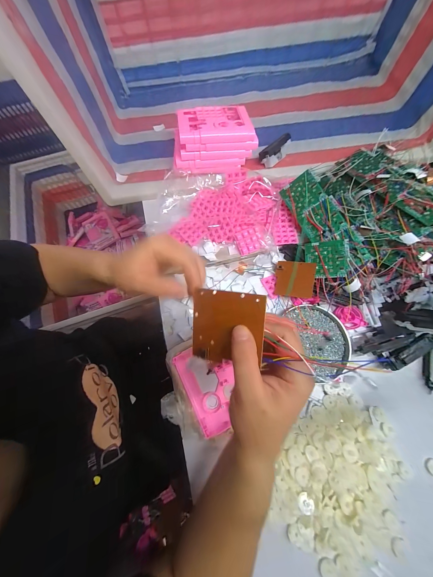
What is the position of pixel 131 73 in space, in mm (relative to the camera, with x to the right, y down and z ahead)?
(-248, -623, 565)

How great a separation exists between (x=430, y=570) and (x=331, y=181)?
654mm

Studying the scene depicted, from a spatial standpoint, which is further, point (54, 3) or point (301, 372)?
point (54, 3)

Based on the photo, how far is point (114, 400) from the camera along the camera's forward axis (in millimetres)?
284

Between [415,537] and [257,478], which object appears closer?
[257,478]

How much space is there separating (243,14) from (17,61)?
57.7 centimetres

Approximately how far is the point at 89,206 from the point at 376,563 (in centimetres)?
157.8

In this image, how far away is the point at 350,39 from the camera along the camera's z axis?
569mm

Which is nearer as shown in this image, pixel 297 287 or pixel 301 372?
pixel 301 372

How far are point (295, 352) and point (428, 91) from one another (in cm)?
75.8

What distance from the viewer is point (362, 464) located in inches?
12.36

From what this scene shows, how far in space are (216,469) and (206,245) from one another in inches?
14.12

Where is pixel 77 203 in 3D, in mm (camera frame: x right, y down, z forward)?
(-796, -488, 1114)

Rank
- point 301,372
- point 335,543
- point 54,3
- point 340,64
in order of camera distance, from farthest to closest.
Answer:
point 340,64 > point 54,3 > point 335,543 > point 301,372

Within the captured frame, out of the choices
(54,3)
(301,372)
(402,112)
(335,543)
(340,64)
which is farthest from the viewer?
(340,64)

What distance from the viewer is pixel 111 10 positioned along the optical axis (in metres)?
0.464

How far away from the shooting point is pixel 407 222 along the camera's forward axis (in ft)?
1.174

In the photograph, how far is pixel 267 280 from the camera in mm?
420

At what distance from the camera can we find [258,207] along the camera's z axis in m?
0.423

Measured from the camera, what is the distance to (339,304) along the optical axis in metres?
0.388

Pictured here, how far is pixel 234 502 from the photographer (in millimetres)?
190

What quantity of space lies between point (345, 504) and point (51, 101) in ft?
2.506

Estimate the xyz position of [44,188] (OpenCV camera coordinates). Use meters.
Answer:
(-0.889, -0.516, 1.000)
